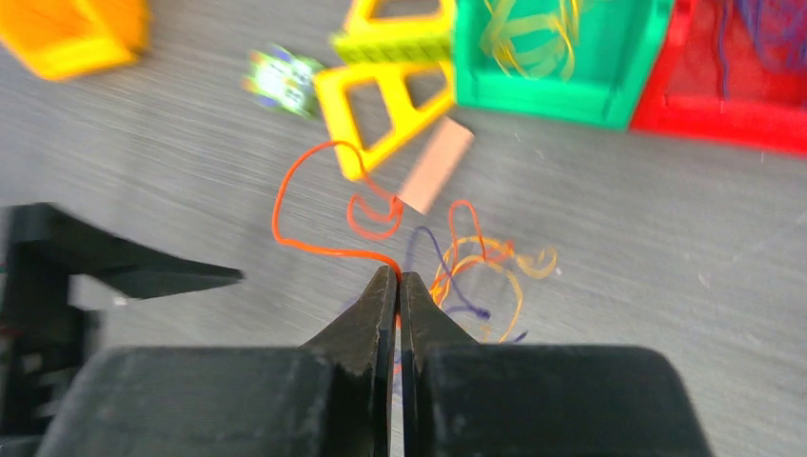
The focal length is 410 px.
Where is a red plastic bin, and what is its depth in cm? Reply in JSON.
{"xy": [757, 119], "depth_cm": 24.0}
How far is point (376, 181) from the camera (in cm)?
35.6
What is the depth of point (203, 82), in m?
0.41
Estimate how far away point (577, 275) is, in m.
0.31
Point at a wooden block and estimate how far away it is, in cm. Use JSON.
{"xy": [452, 137], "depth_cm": 32.5}
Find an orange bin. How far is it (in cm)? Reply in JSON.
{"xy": [71, 37], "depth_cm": 42.0}
